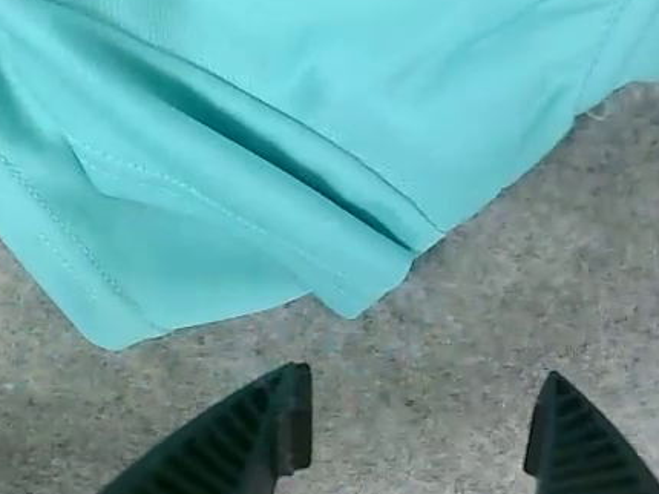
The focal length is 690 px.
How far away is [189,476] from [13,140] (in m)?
0.136

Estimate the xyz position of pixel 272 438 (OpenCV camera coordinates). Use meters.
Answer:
(-0.010, 0.032, 0.115)

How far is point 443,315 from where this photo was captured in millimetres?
236

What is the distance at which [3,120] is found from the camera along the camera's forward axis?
198 mm

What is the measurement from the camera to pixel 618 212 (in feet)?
0.731

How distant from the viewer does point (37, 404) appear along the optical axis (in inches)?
9.69

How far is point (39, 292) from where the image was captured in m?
0.231

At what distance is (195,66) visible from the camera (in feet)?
0.668

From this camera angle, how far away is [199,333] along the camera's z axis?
0.237 metres

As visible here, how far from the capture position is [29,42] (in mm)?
193

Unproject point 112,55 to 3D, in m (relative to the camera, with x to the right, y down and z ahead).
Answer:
(-0.060, -0.053, 0.197)

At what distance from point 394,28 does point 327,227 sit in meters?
0.061

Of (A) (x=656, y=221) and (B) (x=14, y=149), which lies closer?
(B) (x=14, y=149)

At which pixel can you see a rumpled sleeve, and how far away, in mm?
(158,224), 221 mm

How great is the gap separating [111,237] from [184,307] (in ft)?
0.107

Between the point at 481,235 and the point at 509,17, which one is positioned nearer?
the point at 509,17

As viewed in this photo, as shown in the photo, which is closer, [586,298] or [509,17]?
[509,17]

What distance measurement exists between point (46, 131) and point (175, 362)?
87 mm
